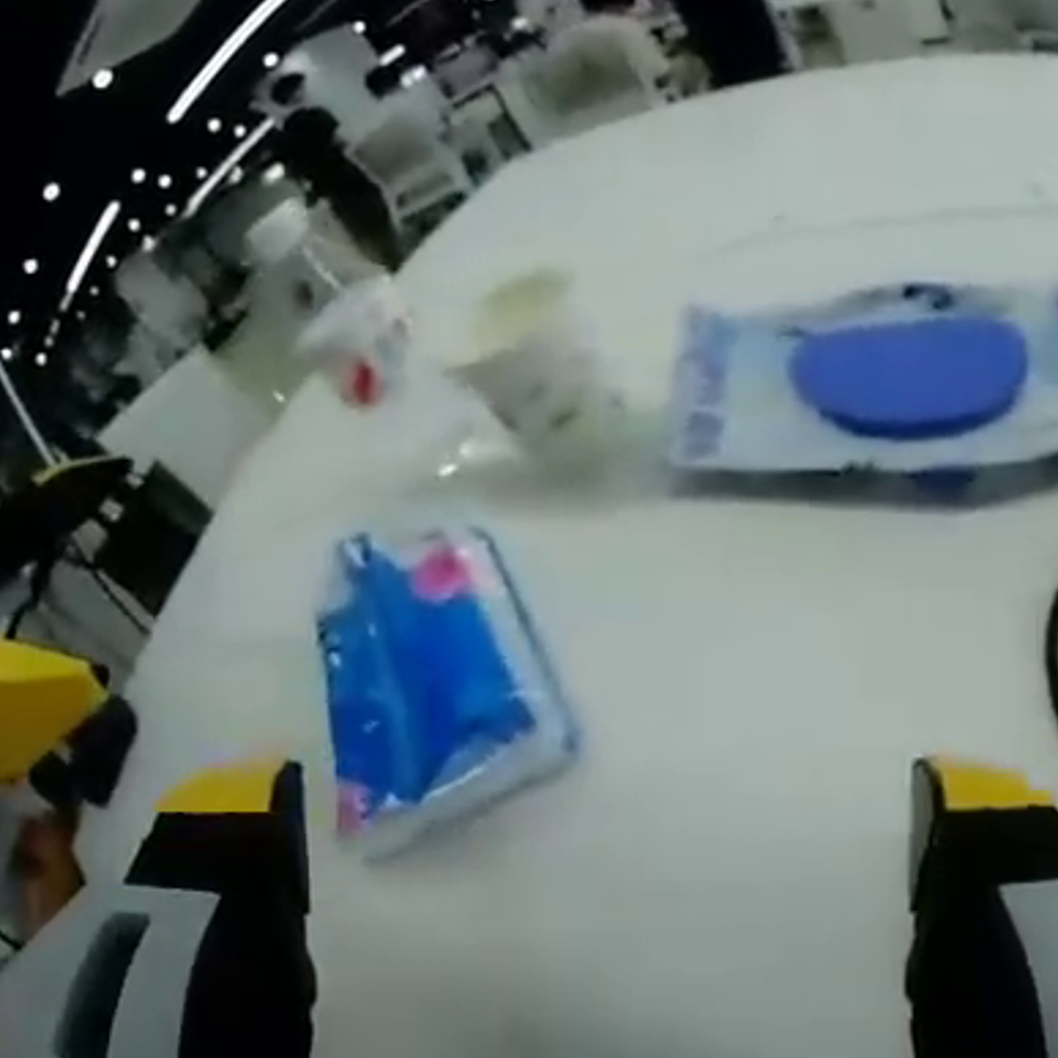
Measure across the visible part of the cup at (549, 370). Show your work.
Real span ~ 4.7 cm
Edge pixels: (485, 398), (591, 353)
Span in pixels = sqrt((591 - 485)**2 + (398 - 353)**2) = 115 px
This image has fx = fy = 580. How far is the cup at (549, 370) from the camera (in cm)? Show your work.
Depth = focal length * real span / span in pixels = 580 * 4.7 / 115 = 23.7 cm
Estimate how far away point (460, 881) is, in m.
0.168
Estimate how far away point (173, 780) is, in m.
0.265
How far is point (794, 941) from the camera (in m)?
0.118
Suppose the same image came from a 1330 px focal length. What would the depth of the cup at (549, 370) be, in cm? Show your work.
Depth = focal length * real span / span in pixels = 1330 * 4.7 / 115 = 54.4 cm
